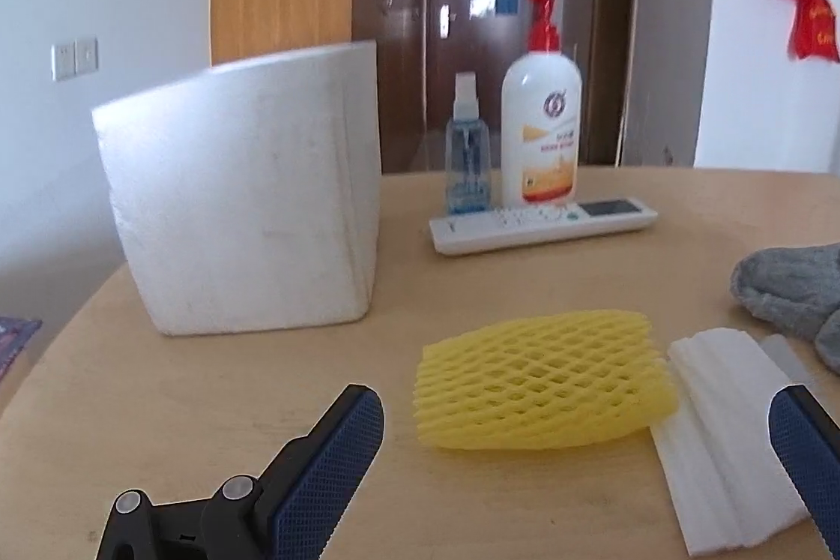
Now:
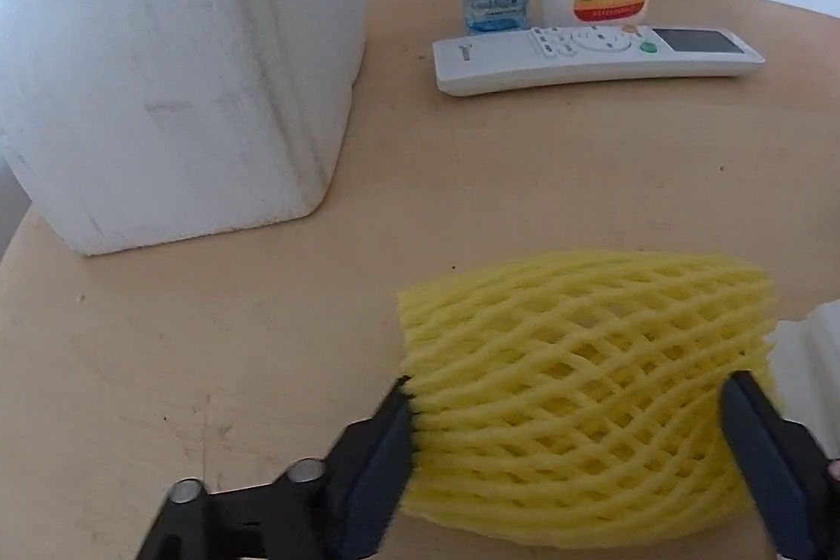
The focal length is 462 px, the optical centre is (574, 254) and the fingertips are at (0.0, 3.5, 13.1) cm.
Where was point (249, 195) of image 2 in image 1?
[321, 302]
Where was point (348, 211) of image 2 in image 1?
[385, 321]
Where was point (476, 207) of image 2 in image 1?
[465, 317]
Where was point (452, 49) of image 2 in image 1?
[442, 224]
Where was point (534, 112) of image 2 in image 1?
[498, 263]
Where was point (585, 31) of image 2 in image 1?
[530, 209]
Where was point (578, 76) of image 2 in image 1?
[526, 240]
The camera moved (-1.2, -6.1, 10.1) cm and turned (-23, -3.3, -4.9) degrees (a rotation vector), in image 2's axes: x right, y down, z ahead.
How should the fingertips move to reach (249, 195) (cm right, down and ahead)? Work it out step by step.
In image 1: (321, 302)
Lens distortion: too large to triangulate
Depth ≈ 14.2 cm
Right of the camera ≈ -12.3 cm
Down from the camera ≈ -2.2 cm
From the fingertips = (right, down, depth) - fingertips = (-12.3, -2.2, 14.2) - (0.0, 3.5, 13.1) = (-12.3, -5.7, 1.1) cm
Would closing now pinch that exact spot? no
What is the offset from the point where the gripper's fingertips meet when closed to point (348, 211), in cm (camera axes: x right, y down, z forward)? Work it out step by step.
In image 1: (385, 321)
Lens distortion: too large to triangulate
Depth ≈ 16.6 cm
Right of the camera ≈ -8.9 cm
Down from the camera ≈ -1.7 cm
From the fingertips = (right, down, depth) - fingertips = (-8.9, -1.7, 16.6) - (0.0, 3.5, 13.1) = (-8.9, -5.2, 3.5) cm
Would closing now pinch that exact spot? no
